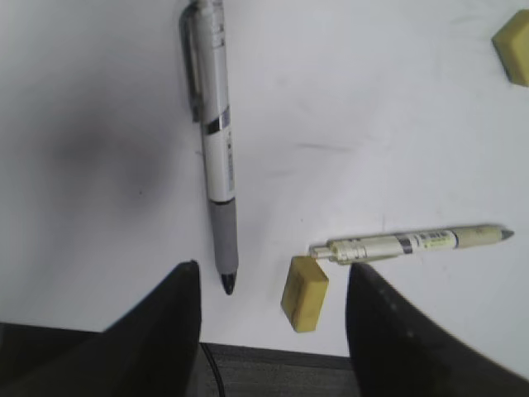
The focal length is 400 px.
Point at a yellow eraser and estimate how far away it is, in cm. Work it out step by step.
Pixel: (307, 281)
Edge pixels: (295, 330), (313, 259)
Size in pixels = sqrt((313 - 295)**2 + (330 - 259)**2) = 73 px
True size ~ 3.8 cm
Distance = focal length * true size / size in pixels = 400 * 3.8 / 73 = 20.8 cm
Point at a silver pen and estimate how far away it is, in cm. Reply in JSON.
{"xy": [202, 35], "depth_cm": 14.9}
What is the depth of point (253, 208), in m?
0.195
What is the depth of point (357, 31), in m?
0.176
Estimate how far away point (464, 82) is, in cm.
20.9
